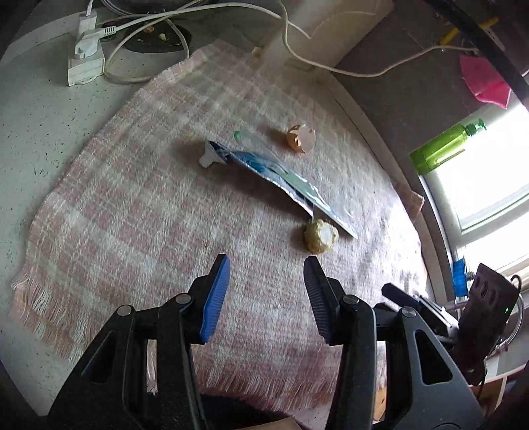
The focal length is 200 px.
Cropping slivers off the image's lower edge, which object is lost sooner, the broken eggshell or the crumpled gold foil wrapper? -> The crumpled gold foil wrapper
Would someone who claims the pink checked cloth at <139, 185> lies left of the image centre be mistaken? -> No
Calling sorted(objects, key=lambda o: o.y) on pixel coordinates with y pointing down, which is last, the crumpled gold foil wrapper or the broken eggshell? -> The crumpled gold foil wrapper
